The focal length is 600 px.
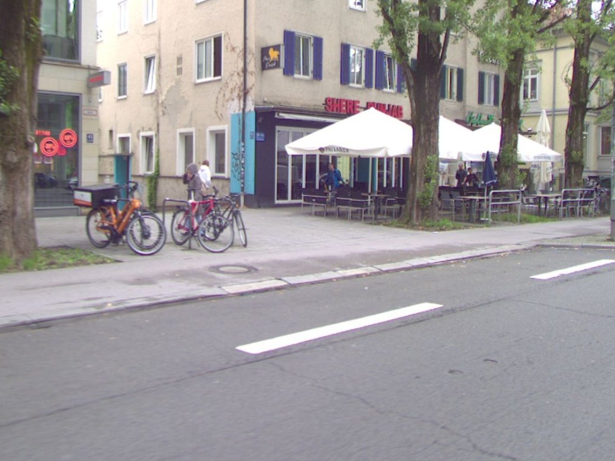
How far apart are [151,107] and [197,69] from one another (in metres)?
4.08

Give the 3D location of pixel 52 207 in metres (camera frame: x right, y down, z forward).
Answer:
(-7.17, -0.58, 16.10)

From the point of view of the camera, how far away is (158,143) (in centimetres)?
2597

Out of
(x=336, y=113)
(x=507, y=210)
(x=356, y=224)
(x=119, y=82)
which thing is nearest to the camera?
(x=356, y=224)

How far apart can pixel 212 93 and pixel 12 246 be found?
14.8m

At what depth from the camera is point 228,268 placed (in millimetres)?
9179

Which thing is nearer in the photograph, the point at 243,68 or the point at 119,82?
the point at 243,68

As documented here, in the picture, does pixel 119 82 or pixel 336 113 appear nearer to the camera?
pixel 336 113

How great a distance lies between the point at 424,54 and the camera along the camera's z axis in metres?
16.8

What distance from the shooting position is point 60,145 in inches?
640

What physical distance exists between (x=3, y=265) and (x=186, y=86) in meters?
16.7

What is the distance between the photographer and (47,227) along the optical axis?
13.5m

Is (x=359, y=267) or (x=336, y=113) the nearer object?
(x=359, y=267)

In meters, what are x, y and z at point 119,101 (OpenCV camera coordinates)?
(-9.33, -6.14, 28.50)

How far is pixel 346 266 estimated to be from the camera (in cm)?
1001

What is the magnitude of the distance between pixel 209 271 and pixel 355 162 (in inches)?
656

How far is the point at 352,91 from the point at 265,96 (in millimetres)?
4956

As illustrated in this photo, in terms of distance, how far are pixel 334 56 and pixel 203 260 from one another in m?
15.8

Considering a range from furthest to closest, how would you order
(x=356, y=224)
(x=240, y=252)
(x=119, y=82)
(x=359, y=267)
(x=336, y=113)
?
(x=119, y=82) > (x=336, y=113) > (x=356, y=224) > (x=240, y=252) > (x=359, y=267)

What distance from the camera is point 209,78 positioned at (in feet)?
75.2

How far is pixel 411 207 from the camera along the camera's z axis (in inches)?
688

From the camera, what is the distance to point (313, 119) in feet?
72.8

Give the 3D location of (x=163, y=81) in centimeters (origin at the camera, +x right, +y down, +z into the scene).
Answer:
(-630, -626, 2527)
